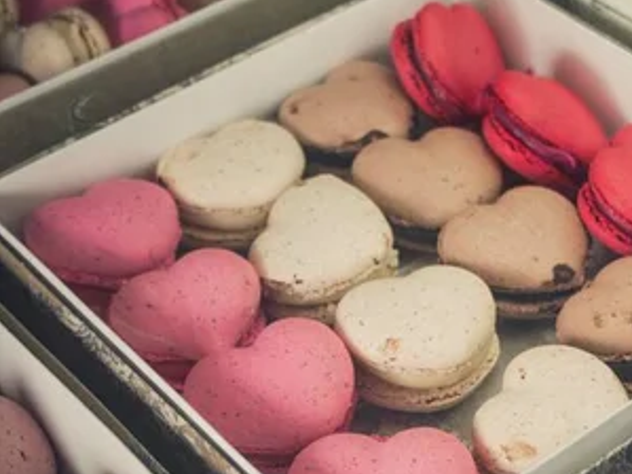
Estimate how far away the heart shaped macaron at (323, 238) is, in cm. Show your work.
Endpoints: (263, 296), (380, 209)
Actual size ≈ 4.3 cm
Size in the image = √((380 - 263)² + (296 - 209)²) = 146 px
Focal length ≈ 2180 px
Distance = focal length × actual size / size in the image = 2180 × 4.3 / 146 = 64.2 cm
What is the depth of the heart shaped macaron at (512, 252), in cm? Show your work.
Endpoints: (437, 252), (588, 252)
Actual size ≈ 4.5 cm
Size in the image = 588 - 437 = 151 px
Distance = focal length × actual size / size in the image = 2180 × 4.5 / 151 = 65.0 cm
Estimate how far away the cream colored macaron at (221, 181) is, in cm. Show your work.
Endpoints: (155, 175), (303, 175)
Actual size ≈ 4.5 cm
Size in the image = 303 - 155 = 148 px
Distance = focal length × actual size / size in the image = 2180 × 4.5 / 148 = 66.3 cm
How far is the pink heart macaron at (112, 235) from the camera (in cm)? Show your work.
Endpoints: (41, 261), (172, 196)
Actual size ≈ 4.2 cm
Size in the image = √((172 - 41)² + (261 - 196)²) = 146 px
Distance = focal length × actual size / size in the image = 2180 × 4.2 / 146 = 62.7 cm
